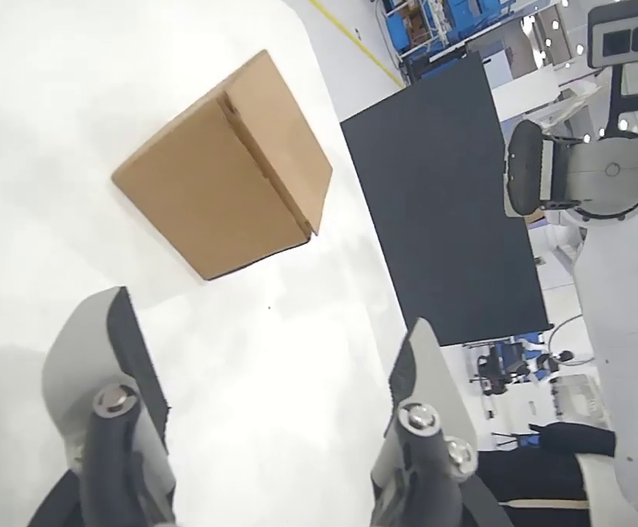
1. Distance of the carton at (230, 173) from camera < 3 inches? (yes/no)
no
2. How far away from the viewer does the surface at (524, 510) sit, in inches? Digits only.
22.3
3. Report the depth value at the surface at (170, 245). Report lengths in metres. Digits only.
0.223
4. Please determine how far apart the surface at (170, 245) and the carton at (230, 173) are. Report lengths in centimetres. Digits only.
6.9
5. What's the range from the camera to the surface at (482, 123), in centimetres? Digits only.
101.9
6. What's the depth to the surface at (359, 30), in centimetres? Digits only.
448.4
